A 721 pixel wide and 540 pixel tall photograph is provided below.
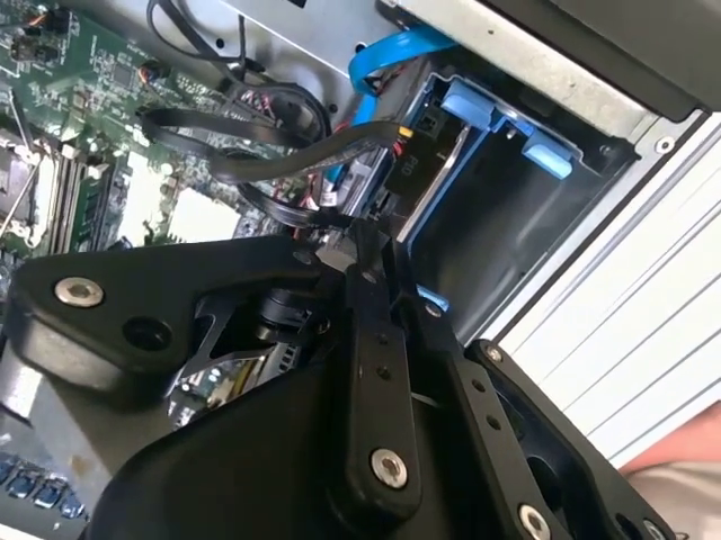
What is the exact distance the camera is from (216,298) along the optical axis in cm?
9.2

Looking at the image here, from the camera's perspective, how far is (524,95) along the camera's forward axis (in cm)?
13.7

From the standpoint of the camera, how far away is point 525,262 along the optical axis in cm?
17.4

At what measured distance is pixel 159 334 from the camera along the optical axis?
0.07 metres

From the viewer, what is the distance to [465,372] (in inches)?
3.78

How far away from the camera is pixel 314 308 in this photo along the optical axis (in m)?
0.11

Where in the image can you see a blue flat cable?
[383, 57]

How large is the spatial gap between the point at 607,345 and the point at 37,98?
463 mm

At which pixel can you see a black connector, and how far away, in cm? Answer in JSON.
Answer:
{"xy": [408, 152], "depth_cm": 15.4}

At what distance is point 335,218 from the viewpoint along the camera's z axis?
161mm

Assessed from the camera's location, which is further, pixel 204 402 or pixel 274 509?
pixel 204 402

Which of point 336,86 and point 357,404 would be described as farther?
point 336,86

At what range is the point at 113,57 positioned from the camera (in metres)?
0.28

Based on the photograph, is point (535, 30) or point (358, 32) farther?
point (358, 32)

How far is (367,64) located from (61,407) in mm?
121

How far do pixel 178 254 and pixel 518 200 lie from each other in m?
0.17

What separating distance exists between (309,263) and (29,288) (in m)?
0.06

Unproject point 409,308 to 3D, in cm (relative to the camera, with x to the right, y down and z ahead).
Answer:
(1.4, 1.1, 12.4)

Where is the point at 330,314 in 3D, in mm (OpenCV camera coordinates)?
(-7, 12, 111)
